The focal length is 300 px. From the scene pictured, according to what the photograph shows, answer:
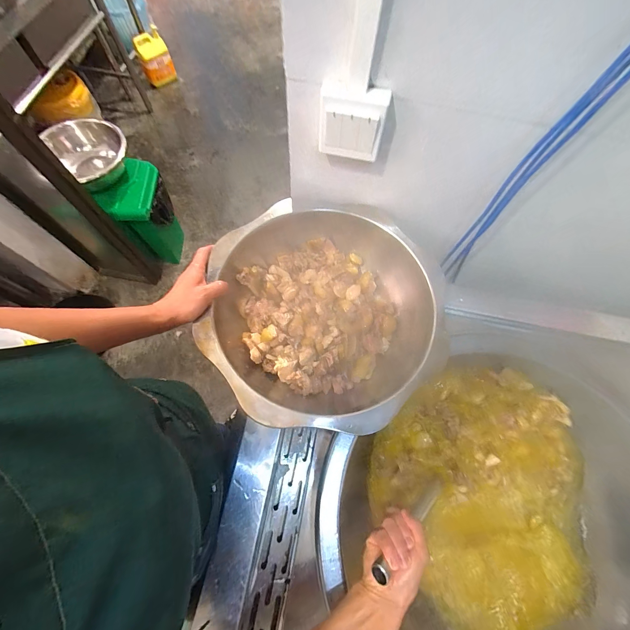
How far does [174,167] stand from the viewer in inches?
74.19

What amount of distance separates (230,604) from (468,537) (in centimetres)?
41.6

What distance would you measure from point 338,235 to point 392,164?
15.6 centimetres

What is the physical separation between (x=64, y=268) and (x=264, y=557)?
5.114 ft

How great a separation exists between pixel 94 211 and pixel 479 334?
1.366 metres

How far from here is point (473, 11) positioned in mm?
301

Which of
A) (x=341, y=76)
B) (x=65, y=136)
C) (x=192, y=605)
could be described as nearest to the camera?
(x=341, y=76)

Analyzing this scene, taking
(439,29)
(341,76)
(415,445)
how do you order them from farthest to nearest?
(415,445), (341,76), (439,29)

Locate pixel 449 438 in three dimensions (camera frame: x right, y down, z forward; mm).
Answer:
(242, 224, 542)

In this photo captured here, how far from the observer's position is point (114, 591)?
16.9cm

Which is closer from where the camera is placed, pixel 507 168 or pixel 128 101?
pixel 507 168

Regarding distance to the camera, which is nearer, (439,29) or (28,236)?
(439,29)

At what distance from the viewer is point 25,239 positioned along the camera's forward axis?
1.245m

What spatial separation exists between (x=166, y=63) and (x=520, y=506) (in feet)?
9.366

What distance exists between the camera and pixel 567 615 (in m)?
0.490

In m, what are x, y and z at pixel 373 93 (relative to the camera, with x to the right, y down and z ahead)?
(0.072, -0.274, 0.372)

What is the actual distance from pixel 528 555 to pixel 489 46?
0.759 meters

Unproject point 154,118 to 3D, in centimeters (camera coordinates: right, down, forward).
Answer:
(-109.0, -133.1, 203.8)

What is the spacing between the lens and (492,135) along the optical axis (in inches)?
15.33

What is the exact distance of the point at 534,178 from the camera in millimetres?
423

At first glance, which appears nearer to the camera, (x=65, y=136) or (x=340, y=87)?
(x=340, y=87)

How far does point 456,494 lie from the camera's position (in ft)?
1.756

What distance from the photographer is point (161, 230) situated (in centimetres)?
139.0
